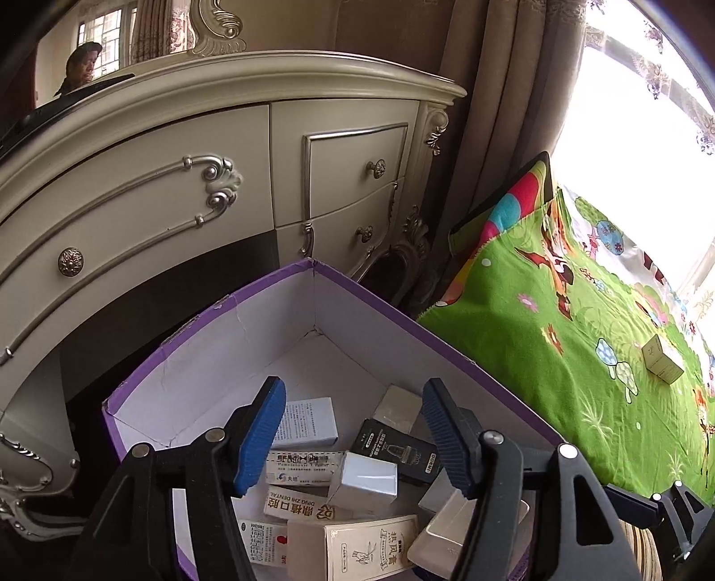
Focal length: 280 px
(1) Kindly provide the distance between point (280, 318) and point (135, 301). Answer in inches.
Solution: roughly 6.7 in
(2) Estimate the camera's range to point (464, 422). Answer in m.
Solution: That's 0.082 m.
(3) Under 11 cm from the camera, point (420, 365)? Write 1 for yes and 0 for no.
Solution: 0
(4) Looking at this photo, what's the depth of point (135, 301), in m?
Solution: That's 0.233 m.
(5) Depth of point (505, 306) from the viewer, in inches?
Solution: The depth is 8.4 in.
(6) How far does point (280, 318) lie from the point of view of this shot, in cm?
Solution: Its depth is about 27.9 cm.
